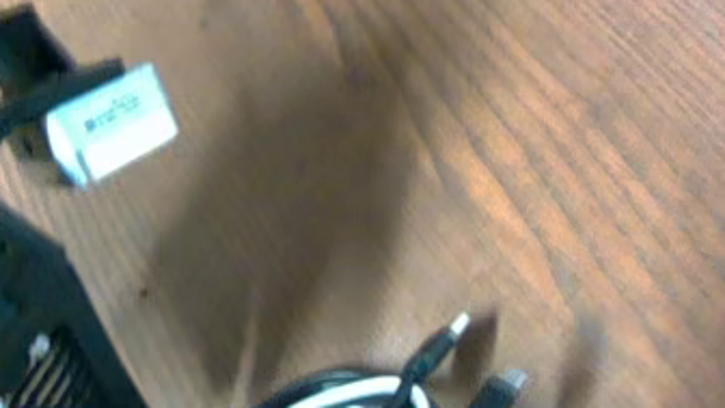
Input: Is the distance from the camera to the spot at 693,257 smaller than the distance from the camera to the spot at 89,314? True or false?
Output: false
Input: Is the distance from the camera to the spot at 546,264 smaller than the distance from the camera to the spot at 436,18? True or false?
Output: true
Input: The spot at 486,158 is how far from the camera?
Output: 30.7 cm
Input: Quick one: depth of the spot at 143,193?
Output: 33.6 cm
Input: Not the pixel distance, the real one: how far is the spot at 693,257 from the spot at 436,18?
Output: 15.6 cm
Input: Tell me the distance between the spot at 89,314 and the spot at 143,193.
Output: 14.4 cm
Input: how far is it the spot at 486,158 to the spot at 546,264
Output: 5.4 cm
